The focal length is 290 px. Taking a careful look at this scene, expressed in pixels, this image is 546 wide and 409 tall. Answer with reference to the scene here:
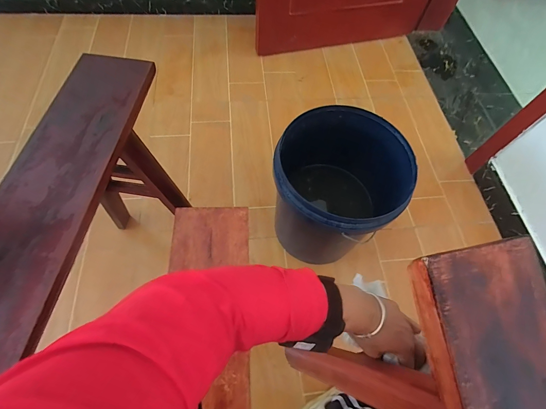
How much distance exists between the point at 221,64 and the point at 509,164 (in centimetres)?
108.0

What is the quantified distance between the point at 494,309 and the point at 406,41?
1.424 metres

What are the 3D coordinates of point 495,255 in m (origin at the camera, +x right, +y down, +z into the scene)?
(0.223, 0.051, 0.293)

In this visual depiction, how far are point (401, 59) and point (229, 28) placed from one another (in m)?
0.764

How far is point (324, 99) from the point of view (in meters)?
1.141

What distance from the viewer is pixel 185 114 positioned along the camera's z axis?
1056mm

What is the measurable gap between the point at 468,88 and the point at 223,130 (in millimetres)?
1062

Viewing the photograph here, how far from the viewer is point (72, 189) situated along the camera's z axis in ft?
1.351

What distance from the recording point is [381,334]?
0.360m

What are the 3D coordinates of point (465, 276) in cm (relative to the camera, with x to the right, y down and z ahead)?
(18.1, 6.8, 27.5)

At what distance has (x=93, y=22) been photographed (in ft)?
3.619

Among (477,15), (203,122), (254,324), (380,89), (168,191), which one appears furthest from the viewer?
(477,15)

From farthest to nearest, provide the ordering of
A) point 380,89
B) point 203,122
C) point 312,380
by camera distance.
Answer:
1. point 380,89
2. point 203,122
3. point 312,380

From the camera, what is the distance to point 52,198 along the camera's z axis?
407 mm

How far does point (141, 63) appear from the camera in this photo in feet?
1.661

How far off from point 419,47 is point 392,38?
0.126 metres

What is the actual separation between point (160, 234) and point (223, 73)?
0.685 m

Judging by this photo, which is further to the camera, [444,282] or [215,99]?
[215,99]

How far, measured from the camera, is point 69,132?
1.465 ft

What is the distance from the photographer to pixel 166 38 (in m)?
1.180

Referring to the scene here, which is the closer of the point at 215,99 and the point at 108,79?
the point at 108,79

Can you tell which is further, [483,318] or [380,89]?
[380,89]

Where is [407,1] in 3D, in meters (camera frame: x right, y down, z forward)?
(0.554, -0.839, 1.204)
